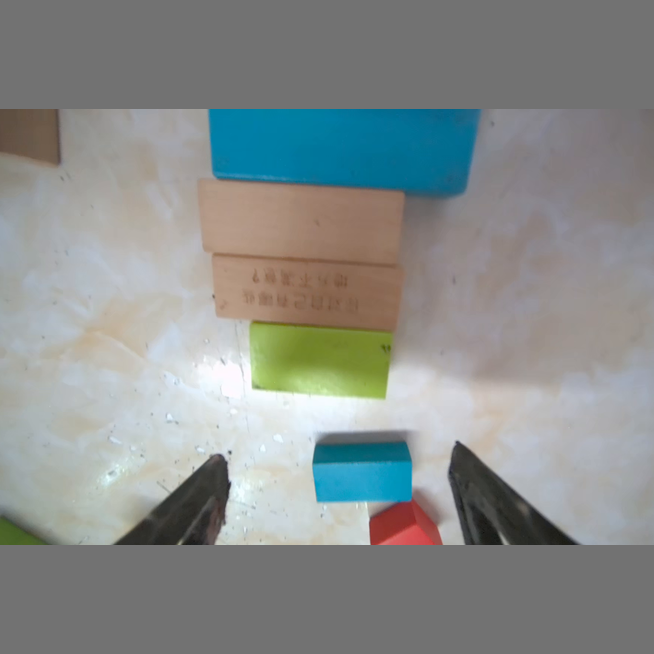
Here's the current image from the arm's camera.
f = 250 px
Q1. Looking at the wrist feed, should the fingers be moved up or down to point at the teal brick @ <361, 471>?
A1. Down.

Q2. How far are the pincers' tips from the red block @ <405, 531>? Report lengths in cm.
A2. 7.7 cm.

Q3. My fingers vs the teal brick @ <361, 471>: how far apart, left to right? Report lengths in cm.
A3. Right by 1.0 cm.

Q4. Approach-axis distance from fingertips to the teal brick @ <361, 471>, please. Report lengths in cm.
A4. 2.0 cm.

